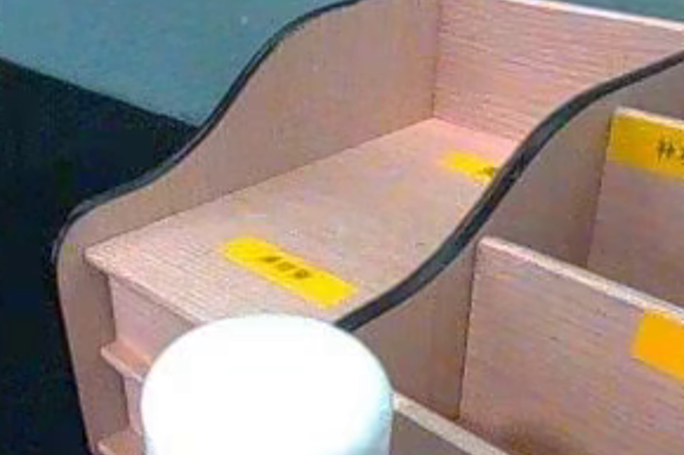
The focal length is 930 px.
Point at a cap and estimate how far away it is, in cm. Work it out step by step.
Position in the image: (262, 409)
Edges: (147, 453), (387, 453)
Apparent size = 387 - 147 = 240 px
Physical size: about 3.0 cm
Distance = focal length * physical size / apparent size = 930 * 3.0 / 240 = 11.6 cm
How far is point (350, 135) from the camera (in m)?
0.362
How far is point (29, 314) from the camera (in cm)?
43.9
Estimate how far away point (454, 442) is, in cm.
20.2
